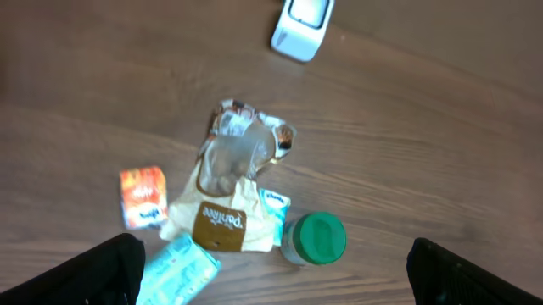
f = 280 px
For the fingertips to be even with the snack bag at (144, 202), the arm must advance 218 mm.
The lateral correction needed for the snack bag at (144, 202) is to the left.
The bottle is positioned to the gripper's right.
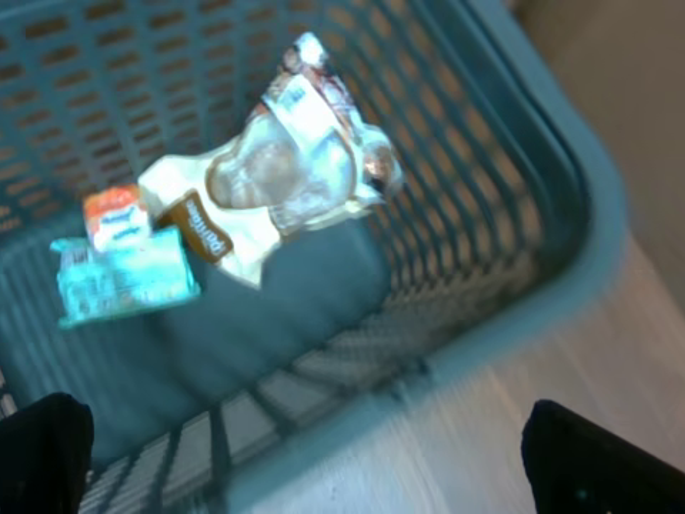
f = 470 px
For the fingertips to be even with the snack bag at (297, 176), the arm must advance 320 mm.
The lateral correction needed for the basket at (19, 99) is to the left.
